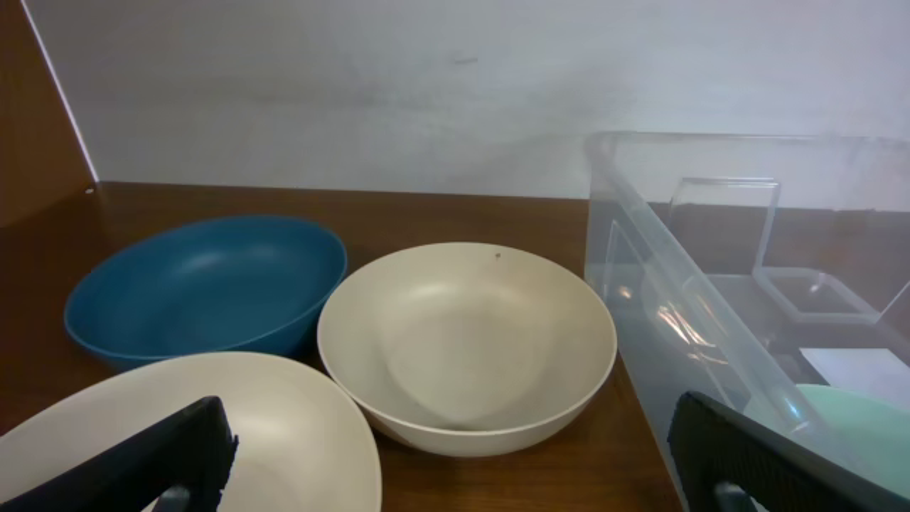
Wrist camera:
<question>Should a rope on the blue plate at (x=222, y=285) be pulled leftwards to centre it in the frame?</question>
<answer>No.</answer>
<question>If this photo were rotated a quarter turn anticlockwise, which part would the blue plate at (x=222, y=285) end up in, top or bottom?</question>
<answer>Bottom.</answer>
